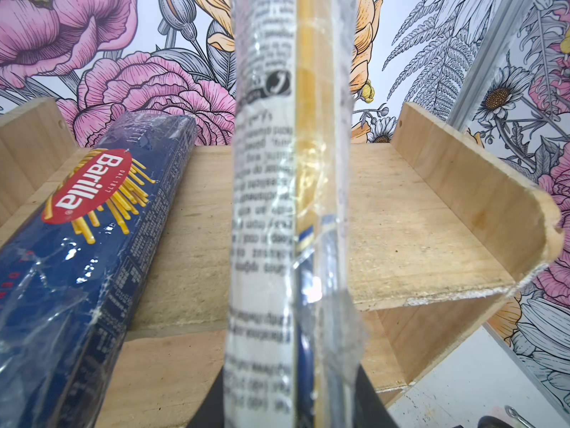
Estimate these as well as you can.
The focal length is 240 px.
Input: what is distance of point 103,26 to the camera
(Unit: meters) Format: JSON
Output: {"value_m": 0.336}
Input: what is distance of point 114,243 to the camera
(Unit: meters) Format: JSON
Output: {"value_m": 0.134}
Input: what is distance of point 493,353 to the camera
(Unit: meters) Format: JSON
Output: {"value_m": 0.550}
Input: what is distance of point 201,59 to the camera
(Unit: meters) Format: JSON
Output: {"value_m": 0.393}
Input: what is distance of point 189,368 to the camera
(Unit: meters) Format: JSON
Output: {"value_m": 0.316}
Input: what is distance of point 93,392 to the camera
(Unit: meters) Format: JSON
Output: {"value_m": 0.104}
